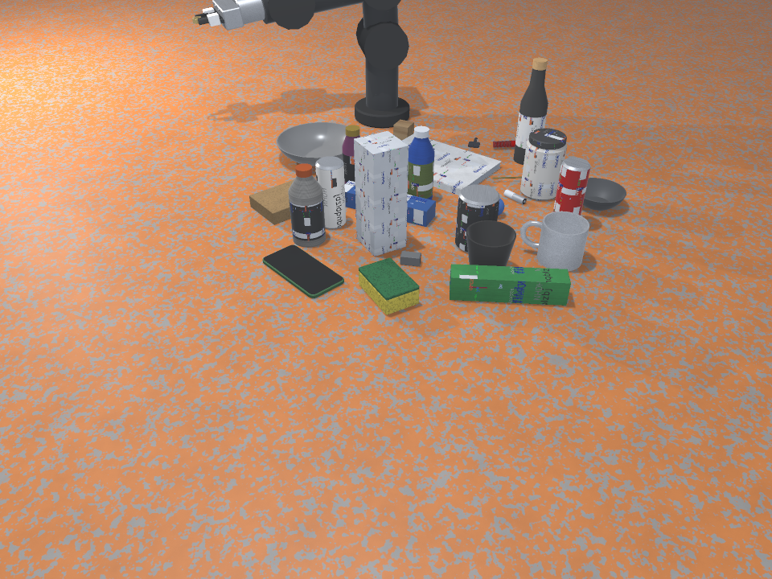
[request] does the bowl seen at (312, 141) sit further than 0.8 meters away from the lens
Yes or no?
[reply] yes
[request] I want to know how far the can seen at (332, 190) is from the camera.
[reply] 1.25 meters
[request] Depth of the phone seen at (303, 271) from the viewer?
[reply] 1.18 meters
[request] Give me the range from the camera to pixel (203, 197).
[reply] 1.41 meters
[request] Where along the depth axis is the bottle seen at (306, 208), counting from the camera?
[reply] 1.20 meters
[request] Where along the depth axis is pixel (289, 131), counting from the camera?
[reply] 1.58 meters
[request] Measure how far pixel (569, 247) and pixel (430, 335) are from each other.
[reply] 0.31 meters
